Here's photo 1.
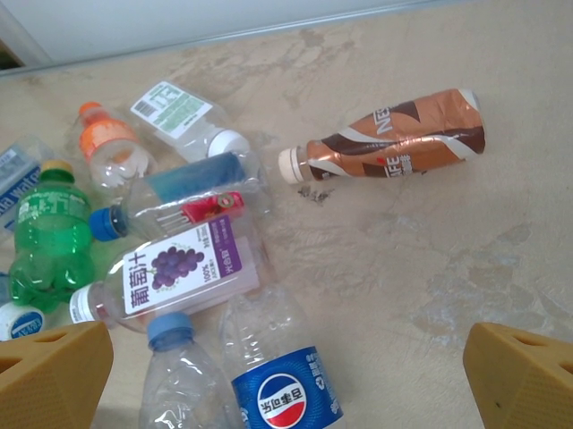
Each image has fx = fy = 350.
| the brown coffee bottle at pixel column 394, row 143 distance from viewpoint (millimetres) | 271 |
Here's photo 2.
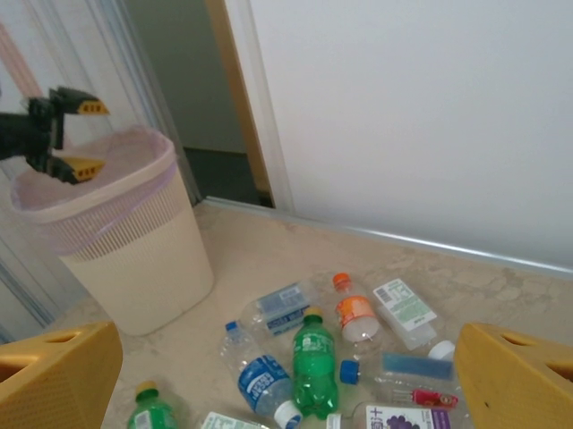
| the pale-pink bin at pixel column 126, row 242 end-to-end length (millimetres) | 369 |
